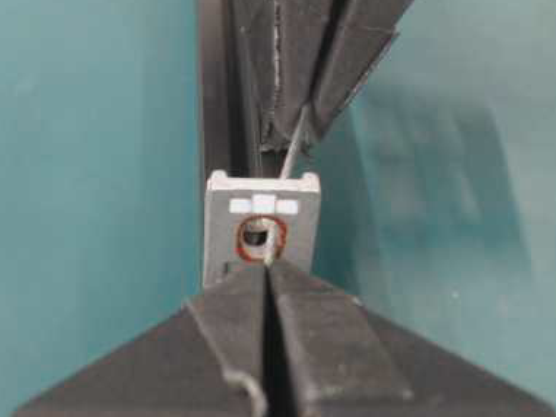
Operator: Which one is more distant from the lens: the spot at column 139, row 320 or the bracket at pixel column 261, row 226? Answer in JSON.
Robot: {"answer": "spot at column 139, row 320"}
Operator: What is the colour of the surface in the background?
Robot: Teal or blue-green
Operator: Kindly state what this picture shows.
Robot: The picture shows two sets of dark gripper jaws around a small grey plate with a hole, with a thin strand running between the jaws.
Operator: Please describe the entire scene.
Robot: Dark gripper jaws enter from the bottom of the view, and another pair of dark, tapered jaws enters from the top. Between them is a small grey plate with a hole ringed in reddish-brown and white marks above it, with a thin, light-coloured strand near the hole. A long dark bar runs behind the plate, and the background is a plain, smooth surface.
